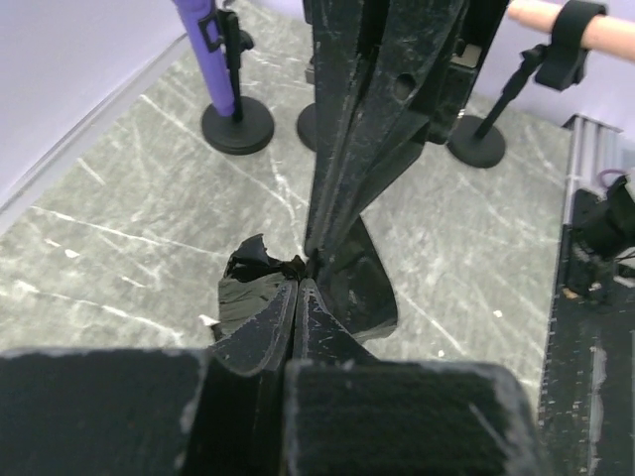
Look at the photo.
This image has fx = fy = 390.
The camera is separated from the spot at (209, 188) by 56.1 centimeters.
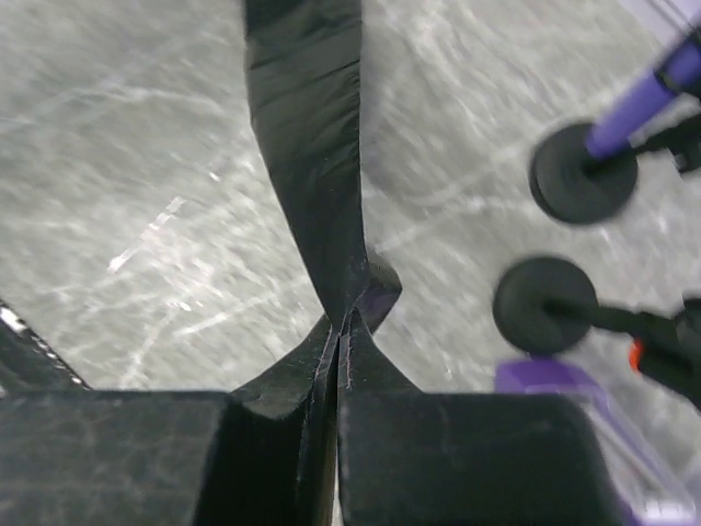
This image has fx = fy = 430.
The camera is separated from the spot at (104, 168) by 46.2 centimeters.
